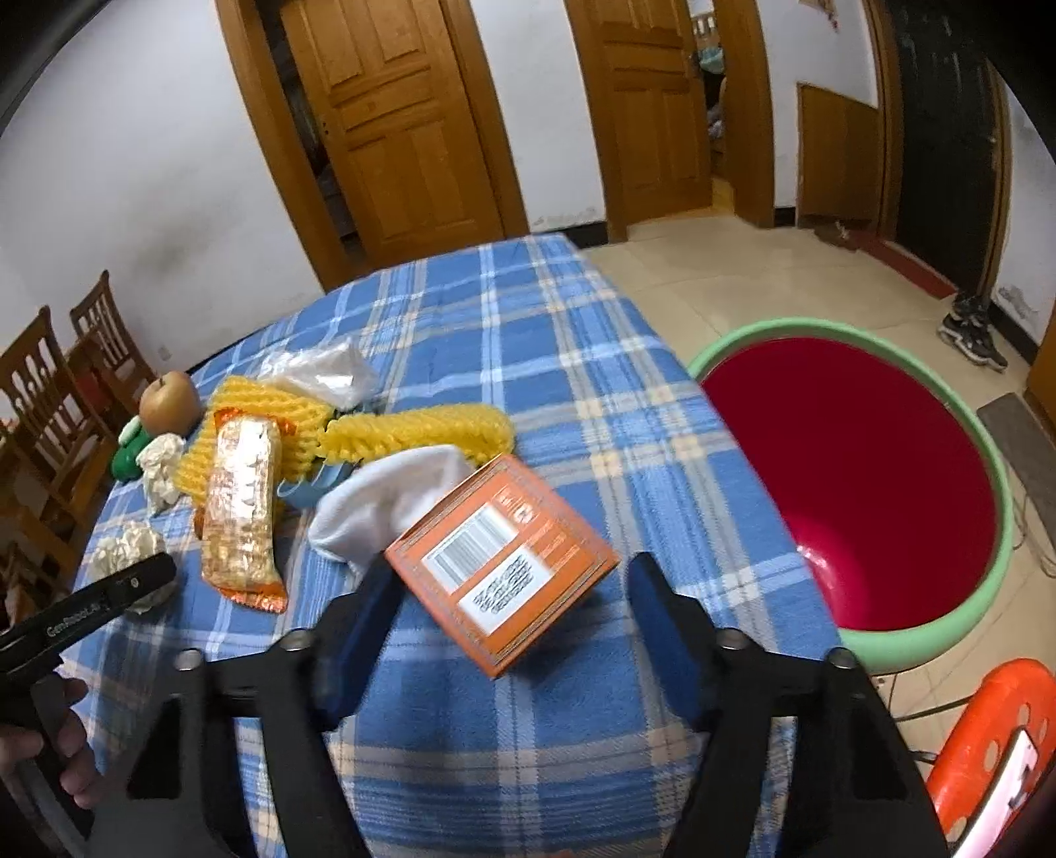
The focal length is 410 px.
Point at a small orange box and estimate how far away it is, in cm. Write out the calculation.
Location: (500, 558)
Edges: (435, 619), (562, 499)
Span in pixels = √((562 - 435)² + (619 - 499)²) = 175 px
Real span ≈ 4.4 cm
Distance from the camera = focal length × real span / span in pixels = 410 × 4.4 / 175 = 10.3 cm
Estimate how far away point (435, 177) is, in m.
1.594
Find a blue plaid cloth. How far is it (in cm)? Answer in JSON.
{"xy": [569, 752], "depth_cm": 10.2}
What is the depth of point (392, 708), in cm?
12.0
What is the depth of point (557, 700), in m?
0.114
